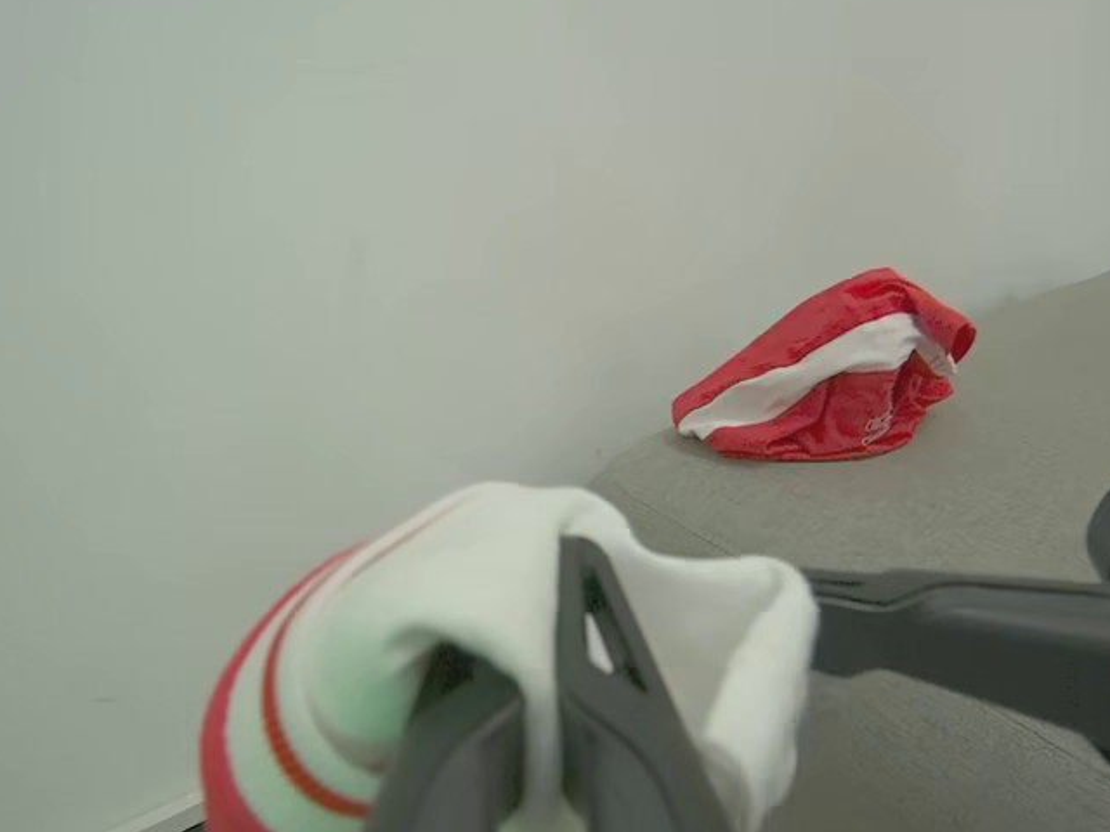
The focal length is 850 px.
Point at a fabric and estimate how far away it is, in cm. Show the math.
Location: (822, 392)
Edges: (742, 457), (944, 305)
Apparent size = sqrt((944 - 742)**2 + (457 - 305)**2) = 253 px
True size ~ 16.2 cm
Distance from the camera = focal length * true size / apparent size = 850 * 16.2 / 253 = 54.4 cm
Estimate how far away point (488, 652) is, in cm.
8.0
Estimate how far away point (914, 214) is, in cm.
99.5
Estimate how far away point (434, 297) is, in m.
0.67
